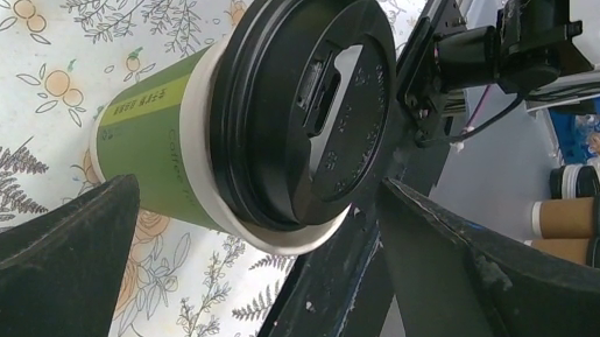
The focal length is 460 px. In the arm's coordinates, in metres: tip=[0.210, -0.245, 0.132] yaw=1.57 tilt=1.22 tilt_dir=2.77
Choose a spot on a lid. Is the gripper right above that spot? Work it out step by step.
Lid: at (284, 98)
Spot straight below the gripper: (256, 187)
Gap right in the picture: about -0.018 m (measured parallel to the ground, though from here the point appears right of the landing spot)
Gap up in the picture: about 0.021 m
Picture right, in the arm's axes = (cos(yaw), sin(yaw)) = (cos(1.57), sin(1.57)) = (0.001, 1.000)
Picture up, in the arm's axes = (-sin(yaw), cos(yaw)) = (-1.000, 0.001)
Move = gap right * picture right + gap up * picture up = -0.018 * (0.001, 1.000) + 0.021 * (-1.000, 0.001) = (-0.021, -0.018) m
Goal = tip + move = (0.210, -0.245) + (-0.021, -0.018) = (0.189, -0.263) m
Distance to move = sqrt((-0.021)^2 + (-0.018)^2) = 0.028 m
Lined up (within 0.02 m)? 0.028 >= 0.02, so no
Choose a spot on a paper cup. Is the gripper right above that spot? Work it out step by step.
Paper cup: at (149, 134)
Spot straight below the gripper: (256, 187)
Gap right in the picture: about -0.017 m
Gap up in the picture: about 0.020 m
Picture right, in the arm's axes = (cos(yaw), sin(yaw)) = (cos(1.57), sin(1.57)) = (0.001, 1.000)
Picture up, in the arm's axes = (-sin(yaw), cos(yaw)) = (-1.000, 0.001)
Move = gap right * picture right + gap up * picture up = -0.017 * (0.001, 1.000) + 0.020 * (-1.000, 0.001) = (-0.020, -0.017) m
Goal = tip + move = (0.210, -0.245) + (-0.020, -0.017) = (0.190, -0.262) m
Distance to move = sqrt((-0.020)^2 + (-0.017)^2) = 0.026 m
Lined up (within 0.02 m)? 0.026 >= 0.02, so no
